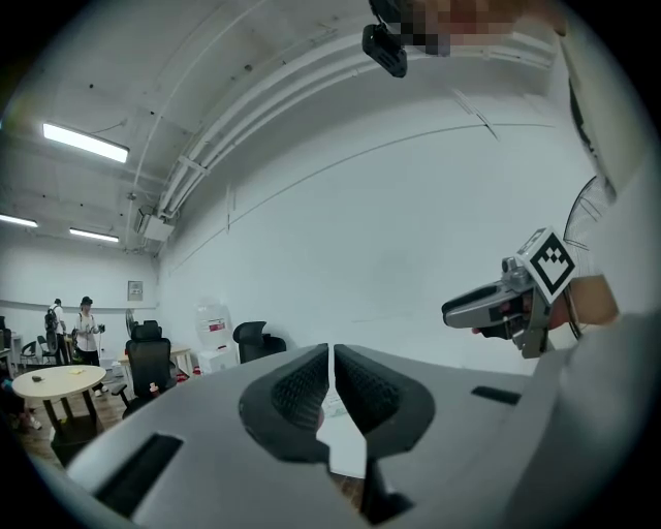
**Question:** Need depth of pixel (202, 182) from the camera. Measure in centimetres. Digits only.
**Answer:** 225.4

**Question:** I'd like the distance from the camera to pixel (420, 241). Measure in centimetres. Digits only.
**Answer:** 78.0

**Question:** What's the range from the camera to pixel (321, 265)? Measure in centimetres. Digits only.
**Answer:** 101.8

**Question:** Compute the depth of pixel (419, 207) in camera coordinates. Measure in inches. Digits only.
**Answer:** 31.2

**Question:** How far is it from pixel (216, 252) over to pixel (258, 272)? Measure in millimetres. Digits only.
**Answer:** 885

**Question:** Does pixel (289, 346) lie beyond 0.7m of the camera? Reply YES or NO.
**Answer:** YES

